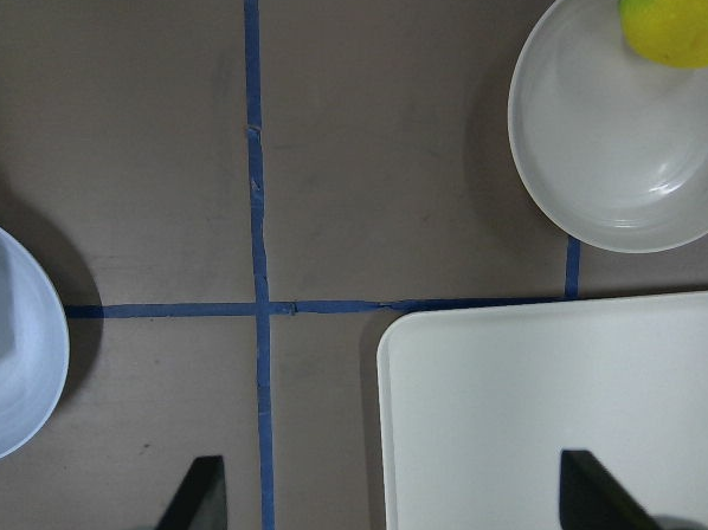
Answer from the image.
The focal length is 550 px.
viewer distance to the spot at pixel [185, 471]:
436 millimetres
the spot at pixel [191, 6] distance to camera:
381 millimetres
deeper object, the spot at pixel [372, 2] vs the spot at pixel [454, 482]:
the spot at pixel [454, 482]
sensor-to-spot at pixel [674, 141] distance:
410 millimetres
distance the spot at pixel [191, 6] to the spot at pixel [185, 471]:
349 millimetres
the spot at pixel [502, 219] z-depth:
417 millimetres
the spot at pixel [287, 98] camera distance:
395 millimetres
